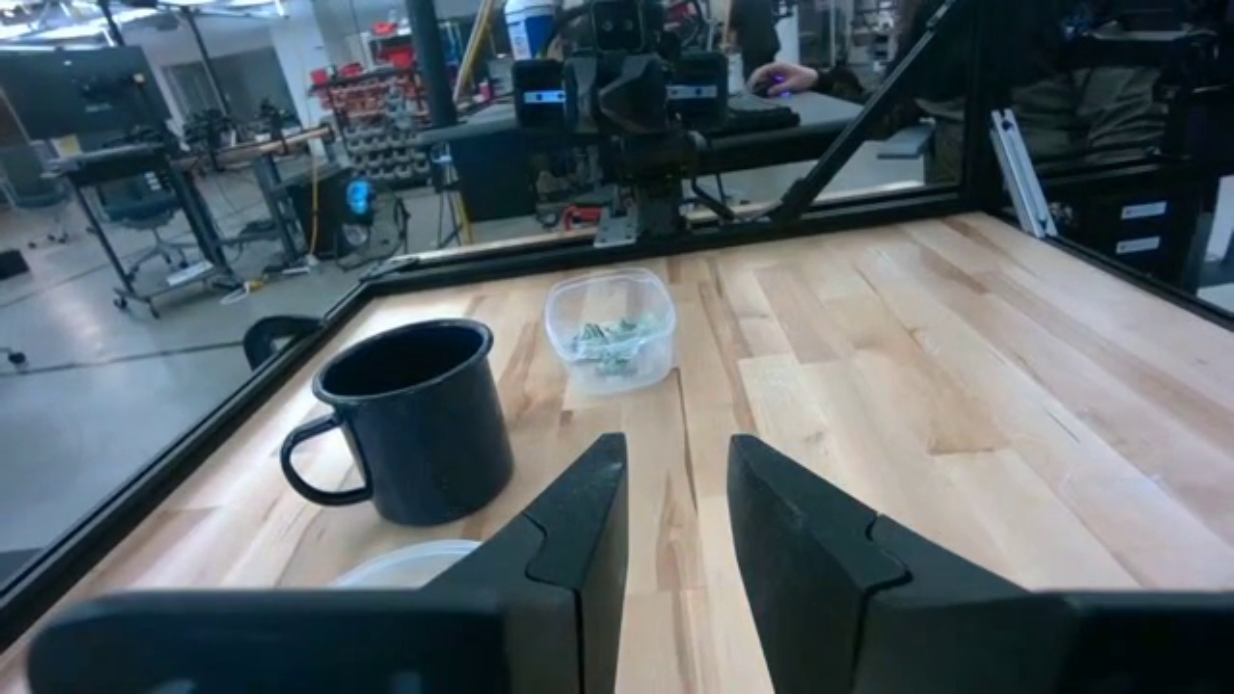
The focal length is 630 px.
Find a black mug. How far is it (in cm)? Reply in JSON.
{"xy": [434, 475], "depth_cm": 28.5}
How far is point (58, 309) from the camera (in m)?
3.060
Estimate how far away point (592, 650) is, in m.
0.067
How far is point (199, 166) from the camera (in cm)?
308.4
